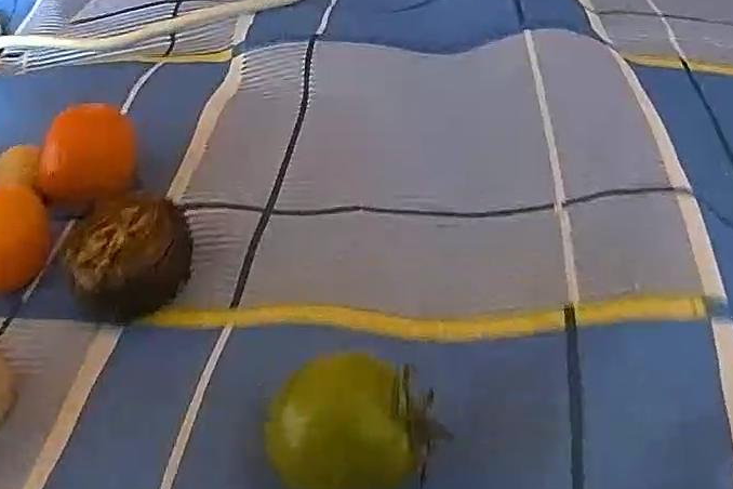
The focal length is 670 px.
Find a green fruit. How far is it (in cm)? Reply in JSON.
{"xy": [346, 425], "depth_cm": 12.6}
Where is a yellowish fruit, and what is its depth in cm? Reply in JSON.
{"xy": [16, 167], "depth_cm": 21.9}
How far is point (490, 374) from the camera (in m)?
0.160
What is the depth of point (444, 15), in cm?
28.0
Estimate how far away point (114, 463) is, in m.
0.154
